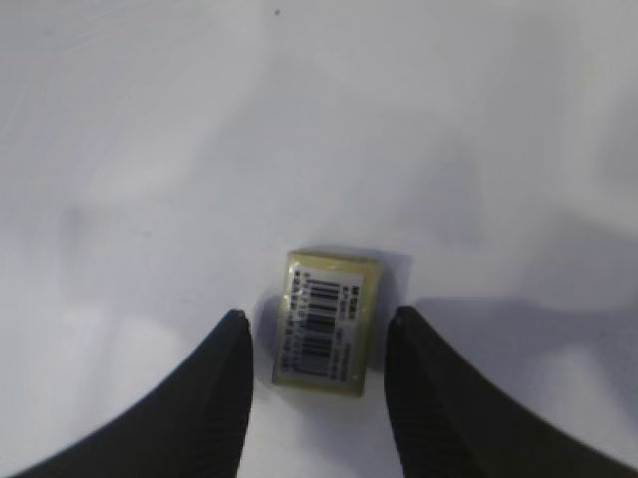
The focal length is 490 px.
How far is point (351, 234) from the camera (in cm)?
12.2
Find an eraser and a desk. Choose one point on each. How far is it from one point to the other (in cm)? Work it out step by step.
Eraser: at (328, 321), depth ≈ 10.9 cm
Desk: at (151, 119), depth ≈ 12.7 cm
Difference across the image ≈ 6.7 cm
Depth difference = 12.7 − 10.9 = 1.8 cm
Straight-line distance = √(difference across the image² + depth difference²) = √(6.7² + 1.8²) = 6.9 cm
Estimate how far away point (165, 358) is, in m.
0.13
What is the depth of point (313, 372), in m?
0.11
